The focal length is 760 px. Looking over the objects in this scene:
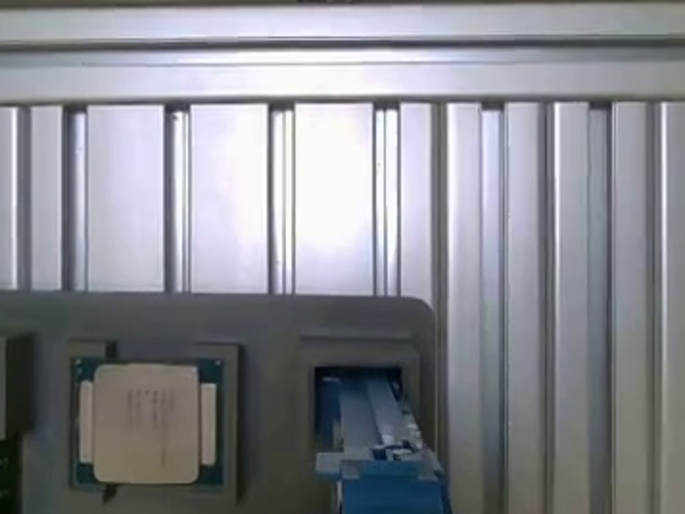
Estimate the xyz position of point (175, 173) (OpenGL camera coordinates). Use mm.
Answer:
(-63, 32, -285)

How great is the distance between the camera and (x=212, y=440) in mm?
262

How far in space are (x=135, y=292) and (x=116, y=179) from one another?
0.04 meters

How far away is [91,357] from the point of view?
266 mm

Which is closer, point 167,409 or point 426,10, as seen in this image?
point 167,409

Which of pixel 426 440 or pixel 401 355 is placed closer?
pixel 401 355

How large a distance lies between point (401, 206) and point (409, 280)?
0.092 feet

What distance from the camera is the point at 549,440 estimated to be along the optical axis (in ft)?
0.93

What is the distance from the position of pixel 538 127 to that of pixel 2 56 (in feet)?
0.68

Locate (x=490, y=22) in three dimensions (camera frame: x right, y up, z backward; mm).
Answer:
(55, 88, -281)

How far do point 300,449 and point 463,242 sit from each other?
97 millimetres

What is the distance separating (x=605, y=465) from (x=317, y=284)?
0.13 m

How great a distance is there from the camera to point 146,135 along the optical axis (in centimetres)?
28.4

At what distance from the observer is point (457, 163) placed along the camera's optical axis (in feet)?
0.93

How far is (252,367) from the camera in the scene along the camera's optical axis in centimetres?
27.5

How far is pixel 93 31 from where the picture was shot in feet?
0.93

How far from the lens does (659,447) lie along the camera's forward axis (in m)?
0.28

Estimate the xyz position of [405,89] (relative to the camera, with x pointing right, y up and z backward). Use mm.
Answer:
(24, 63, -282)

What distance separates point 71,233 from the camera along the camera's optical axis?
0.943 ft

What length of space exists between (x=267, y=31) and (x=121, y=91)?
0.06 m

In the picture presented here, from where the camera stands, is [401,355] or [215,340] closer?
[401,355]
